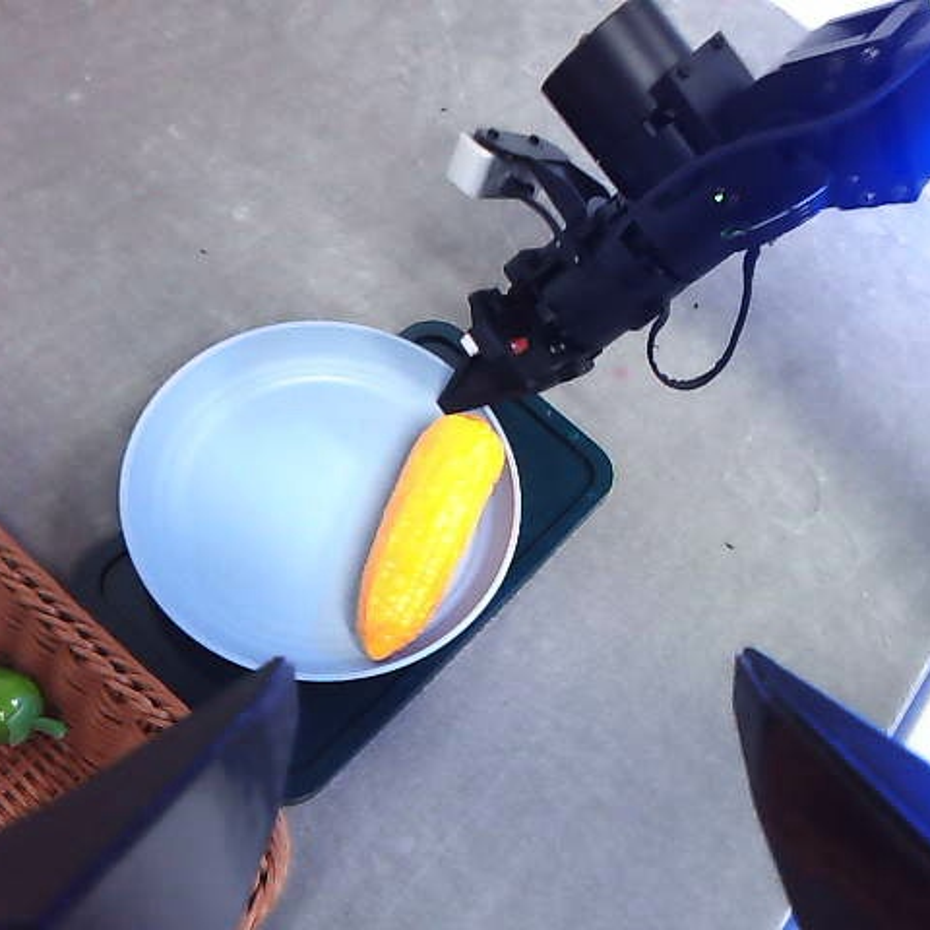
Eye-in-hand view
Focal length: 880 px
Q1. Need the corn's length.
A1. ~14.5 centimetres

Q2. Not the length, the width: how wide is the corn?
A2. ~4.8 centimetres

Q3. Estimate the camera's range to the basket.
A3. ~37.6 centimetres

